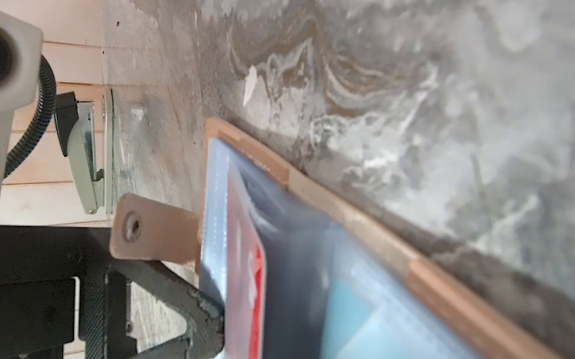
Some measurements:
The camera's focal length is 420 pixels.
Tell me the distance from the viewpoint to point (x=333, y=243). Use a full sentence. The depth at point (x=333, y=243) is 0.089 metres.
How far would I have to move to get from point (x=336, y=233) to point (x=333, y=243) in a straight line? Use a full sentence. Point (x=336, y=233) and point (x=333, y=243) sit about 0.002 metres from each other.
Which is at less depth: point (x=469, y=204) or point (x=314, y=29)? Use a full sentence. Of point (x=469, y=204) and point (x=314, y=29), the shallower in depth is point (x=469, y=204).
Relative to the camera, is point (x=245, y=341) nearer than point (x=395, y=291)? nope
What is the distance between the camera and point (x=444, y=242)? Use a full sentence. The range from the camera to point (x=444, y=242) is 0.067 metres.
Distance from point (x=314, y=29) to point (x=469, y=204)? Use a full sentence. The vector from point (x=469, y=204) to point (x=314, y=29) has a length of 0.053 metres.
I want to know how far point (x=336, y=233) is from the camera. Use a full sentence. From the lens, point (x=336, y=233) is about 0.089 metres away.
